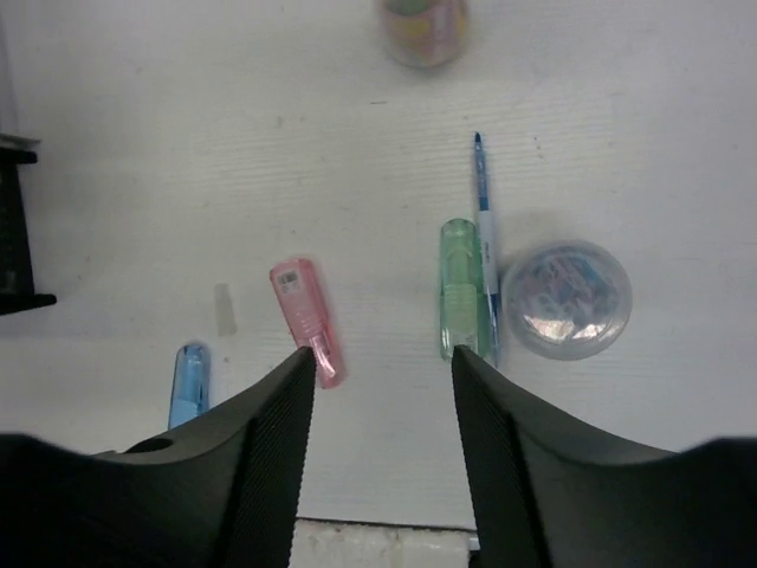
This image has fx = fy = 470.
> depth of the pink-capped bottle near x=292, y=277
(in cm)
28.6 cm
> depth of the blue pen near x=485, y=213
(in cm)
26.8 cm
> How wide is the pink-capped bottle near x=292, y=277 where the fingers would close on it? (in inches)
1.0 in
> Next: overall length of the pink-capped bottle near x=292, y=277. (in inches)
3.3 in
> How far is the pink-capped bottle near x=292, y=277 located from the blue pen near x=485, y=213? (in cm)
12.1 cm
